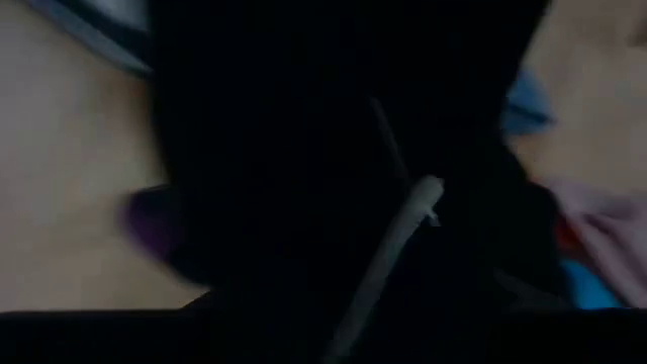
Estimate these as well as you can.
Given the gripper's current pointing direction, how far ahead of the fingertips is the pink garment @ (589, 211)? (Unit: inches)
About 6.0 in along the axis.
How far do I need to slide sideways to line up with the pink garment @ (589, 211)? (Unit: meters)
Close to 0.211 m right.
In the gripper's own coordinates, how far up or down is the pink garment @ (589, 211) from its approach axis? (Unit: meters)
It's 0.058 m down.
